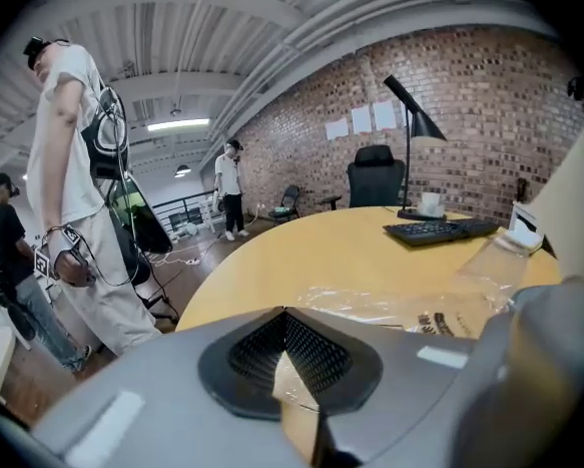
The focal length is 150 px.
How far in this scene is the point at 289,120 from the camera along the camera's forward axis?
212.4 cm

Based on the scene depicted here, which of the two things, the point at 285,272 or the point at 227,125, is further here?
the point at 227,125

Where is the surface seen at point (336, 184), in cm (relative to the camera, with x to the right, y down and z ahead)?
(60.6, -67.2, 198.8)

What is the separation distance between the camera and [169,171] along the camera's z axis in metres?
3.831

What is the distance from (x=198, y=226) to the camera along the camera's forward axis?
3.832 meters

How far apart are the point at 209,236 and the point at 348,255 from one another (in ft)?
11.459

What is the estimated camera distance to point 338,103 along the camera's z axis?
1506mm

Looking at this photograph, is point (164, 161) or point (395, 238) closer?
point (395, 238)

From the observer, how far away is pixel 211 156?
436.7 centimetres

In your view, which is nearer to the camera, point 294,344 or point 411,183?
point 294,344

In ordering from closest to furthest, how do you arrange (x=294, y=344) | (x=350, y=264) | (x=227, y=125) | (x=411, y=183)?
(x=294, y=344) < (x=350, y=264) < (x=411, y=183) < (x=227, y=125)

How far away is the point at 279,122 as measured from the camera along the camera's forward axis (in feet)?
7.527

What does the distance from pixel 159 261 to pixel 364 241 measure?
10.991ft

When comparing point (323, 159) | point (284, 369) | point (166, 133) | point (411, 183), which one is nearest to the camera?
point (284, 369)

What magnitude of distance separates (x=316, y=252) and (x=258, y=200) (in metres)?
3.493

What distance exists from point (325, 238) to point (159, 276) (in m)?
2.549

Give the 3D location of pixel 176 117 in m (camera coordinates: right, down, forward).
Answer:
(-2.719, -2.836, 2.526)

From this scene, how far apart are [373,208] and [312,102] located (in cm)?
202.2

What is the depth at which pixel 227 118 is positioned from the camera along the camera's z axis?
286.1 cm

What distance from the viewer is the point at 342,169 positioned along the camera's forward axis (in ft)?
6.037

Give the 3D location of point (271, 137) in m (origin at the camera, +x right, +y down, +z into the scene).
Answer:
(-0.359, -1.820, 2.563)

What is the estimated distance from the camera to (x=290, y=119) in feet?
6.926

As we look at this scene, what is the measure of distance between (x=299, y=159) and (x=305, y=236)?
2.198m
